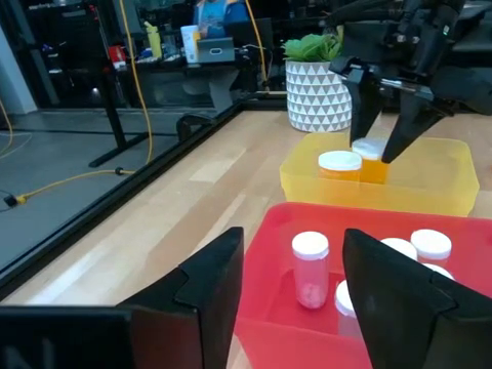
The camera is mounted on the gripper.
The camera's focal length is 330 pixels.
* **forward gap from the fingertips along the gripper's pointing direction to the white cap at (309, 241):** 0.122 meters
* **Euclidean distance to the yellow bin at (443, 158) from fingertips:** 0.340 meters
* **the white cap at (309, 241) sideways correction:** right: 0.022 meters
